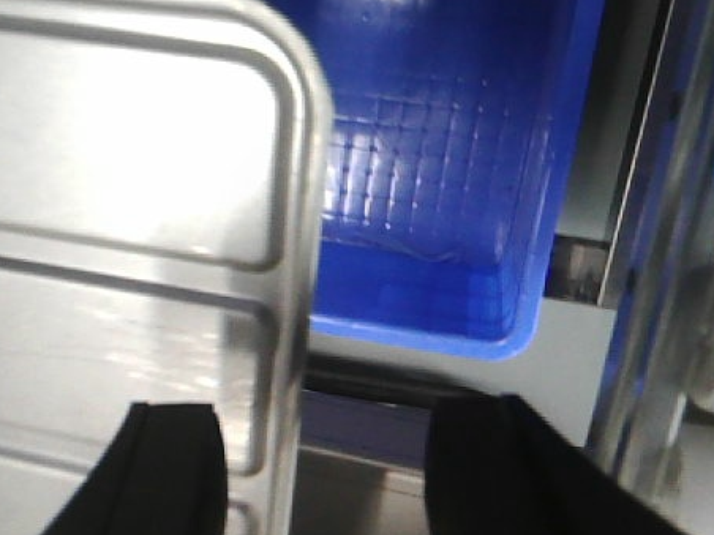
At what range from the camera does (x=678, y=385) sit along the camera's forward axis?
0.201 metres

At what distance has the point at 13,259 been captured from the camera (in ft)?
0.457

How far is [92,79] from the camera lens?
4.91 inches

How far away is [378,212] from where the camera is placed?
2.161ft

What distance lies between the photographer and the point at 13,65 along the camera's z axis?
0.413ft

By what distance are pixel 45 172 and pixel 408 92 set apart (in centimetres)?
51.5

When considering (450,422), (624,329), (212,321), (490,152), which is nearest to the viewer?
(450,422)

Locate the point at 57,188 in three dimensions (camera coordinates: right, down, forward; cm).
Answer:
(-5.1, -1.4, 13.2)

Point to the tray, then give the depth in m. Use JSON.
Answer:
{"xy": [48, 235], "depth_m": 0.136}

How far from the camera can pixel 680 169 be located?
0.206m

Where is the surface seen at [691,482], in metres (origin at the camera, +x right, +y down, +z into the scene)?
(0.083, 0.054, 0.205)

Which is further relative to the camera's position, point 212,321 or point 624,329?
point 624,329

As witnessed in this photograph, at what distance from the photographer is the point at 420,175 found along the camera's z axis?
2.111ft

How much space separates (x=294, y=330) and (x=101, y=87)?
0.051 metres

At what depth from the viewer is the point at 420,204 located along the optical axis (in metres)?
0.653

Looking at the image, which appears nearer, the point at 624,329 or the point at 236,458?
the point at 236,458

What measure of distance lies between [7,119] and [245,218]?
0.044 meters
